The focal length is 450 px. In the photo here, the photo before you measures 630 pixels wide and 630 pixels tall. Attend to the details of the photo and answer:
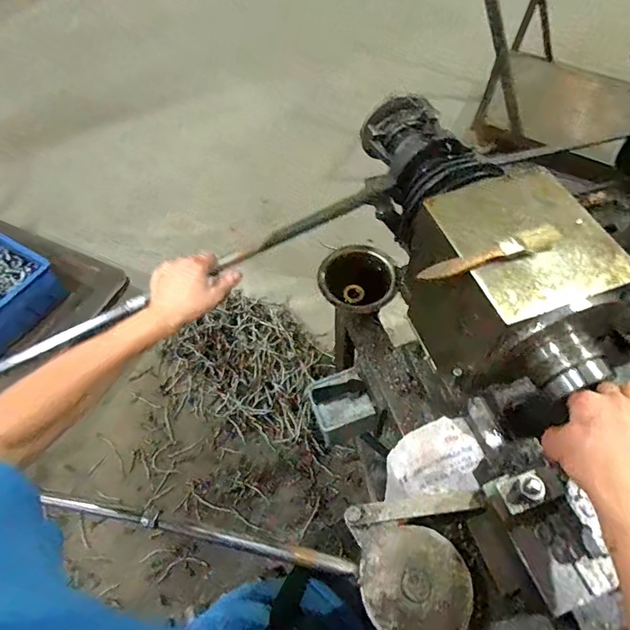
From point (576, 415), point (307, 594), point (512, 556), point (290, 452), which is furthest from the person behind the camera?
point (290, 452)

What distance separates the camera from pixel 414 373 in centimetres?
71.1

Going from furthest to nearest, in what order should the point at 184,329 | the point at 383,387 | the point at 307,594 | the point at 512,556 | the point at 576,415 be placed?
the point at 184,329, the point at 383,387, the point at 307,594, the point at 512,556, the point at 576,415

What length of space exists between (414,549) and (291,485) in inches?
37.31

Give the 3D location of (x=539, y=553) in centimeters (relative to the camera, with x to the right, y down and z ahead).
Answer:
(20.6, 21.9, 40.9)

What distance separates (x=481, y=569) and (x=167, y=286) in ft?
1.50

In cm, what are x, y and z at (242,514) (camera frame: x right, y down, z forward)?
(-21.0, 57.8, 129.6)

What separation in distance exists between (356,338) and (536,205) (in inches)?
14.56

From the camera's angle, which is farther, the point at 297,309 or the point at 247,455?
the point at 297,309

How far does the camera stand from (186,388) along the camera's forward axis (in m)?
1.50

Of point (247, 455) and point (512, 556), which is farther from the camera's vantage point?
point (247, 455)

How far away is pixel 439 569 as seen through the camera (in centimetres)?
42.4

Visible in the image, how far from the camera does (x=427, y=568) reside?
426mm

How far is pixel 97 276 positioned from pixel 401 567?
146.7 cm

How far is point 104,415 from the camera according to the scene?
4.867 ft

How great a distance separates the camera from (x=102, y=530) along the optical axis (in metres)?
1.28

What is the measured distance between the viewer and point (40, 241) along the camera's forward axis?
4.794 feet

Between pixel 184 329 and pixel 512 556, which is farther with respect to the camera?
pixel 184 329

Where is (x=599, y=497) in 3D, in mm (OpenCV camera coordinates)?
(218, 139, 342)

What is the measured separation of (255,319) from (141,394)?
469 mm

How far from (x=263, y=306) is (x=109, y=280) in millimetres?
581

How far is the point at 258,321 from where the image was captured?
4.787 feet

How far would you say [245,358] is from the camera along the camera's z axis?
141.7 centimetres
